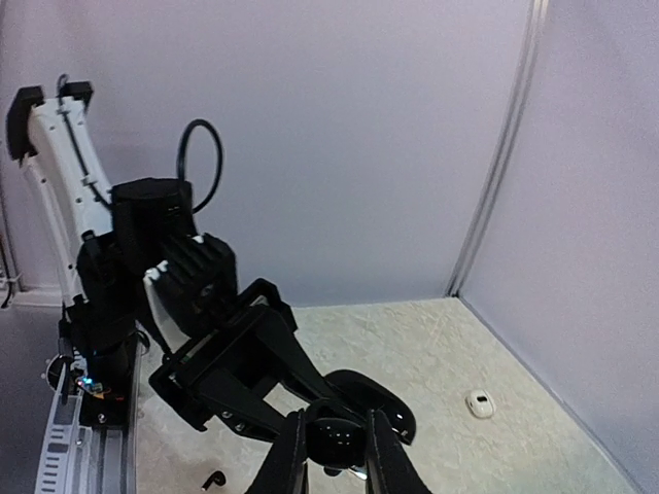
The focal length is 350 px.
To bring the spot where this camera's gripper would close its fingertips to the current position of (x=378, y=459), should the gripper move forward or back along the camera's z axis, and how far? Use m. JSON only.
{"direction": "back", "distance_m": 0.026}

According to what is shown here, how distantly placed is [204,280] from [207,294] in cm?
1.2

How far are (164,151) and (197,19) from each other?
8.74 inches

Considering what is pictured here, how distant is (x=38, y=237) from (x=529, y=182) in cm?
99.3

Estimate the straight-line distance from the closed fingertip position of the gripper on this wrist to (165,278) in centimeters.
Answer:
8.7

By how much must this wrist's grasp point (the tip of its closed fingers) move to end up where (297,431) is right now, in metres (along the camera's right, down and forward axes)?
(-0.010, -0.006, -0.014)

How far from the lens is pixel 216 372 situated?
0.572ft

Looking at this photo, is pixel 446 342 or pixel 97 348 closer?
pixel 97 348

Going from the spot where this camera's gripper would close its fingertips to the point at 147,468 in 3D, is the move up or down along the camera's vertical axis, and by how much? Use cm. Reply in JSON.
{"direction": "down", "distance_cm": 21.1}

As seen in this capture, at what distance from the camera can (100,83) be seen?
426mm

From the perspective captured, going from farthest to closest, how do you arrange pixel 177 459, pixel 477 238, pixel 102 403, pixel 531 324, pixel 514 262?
pixel 477 238 > pixel 514 262 > pixel 531 324 > pixel 102 403 > pixel 177 459

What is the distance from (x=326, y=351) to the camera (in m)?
0.588

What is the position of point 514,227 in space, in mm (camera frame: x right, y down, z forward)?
(414, -41, 718)

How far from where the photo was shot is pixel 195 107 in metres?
0.503

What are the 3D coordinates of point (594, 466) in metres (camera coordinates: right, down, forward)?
(0.444, 0.372, 0.391)

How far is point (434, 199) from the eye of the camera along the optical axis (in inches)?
29.43

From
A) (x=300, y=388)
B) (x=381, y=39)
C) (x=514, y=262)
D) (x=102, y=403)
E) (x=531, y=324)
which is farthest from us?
(x=514, y=262)

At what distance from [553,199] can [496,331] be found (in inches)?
13.23

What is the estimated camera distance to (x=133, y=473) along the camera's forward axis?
30.4 centimetres

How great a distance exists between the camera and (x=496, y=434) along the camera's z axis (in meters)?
0.460

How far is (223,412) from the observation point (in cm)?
17.8

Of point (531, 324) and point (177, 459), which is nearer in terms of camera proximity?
point (177, 459)

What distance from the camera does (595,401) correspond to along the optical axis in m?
0.485

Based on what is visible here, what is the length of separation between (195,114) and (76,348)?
0.387m

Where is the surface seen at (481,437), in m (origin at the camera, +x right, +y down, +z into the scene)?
(0.232, 0.296, 0.452)

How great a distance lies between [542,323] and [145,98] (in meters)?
0.849

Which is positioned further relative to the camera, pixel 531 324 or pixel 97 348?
pixel 531 324
